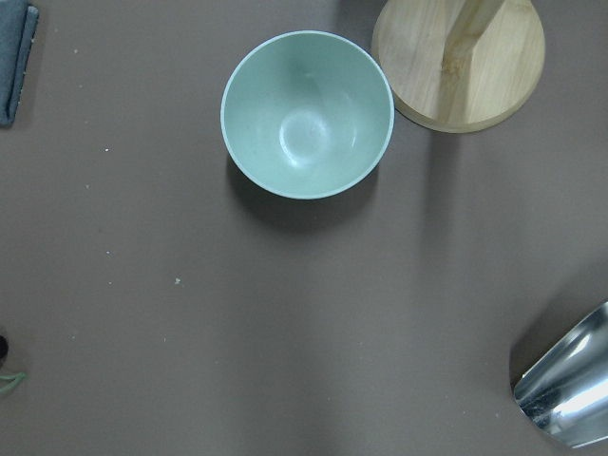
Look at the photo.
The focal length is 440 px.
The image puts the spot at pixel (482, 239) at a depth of 0.379 metres.
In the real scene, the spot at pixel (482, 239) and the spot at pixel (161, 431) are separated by 0.323 metres, point to point.
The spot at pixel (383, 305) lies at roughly 0.378 metres from the camera.
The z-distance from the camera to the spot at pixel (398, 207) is 0.385 metres.
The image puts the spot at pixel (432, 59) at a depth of 0.386 metres.
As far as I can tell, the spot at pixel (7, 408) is 0.388 metres from the camera.
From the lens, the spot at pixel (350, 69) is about 0.360 metres away.
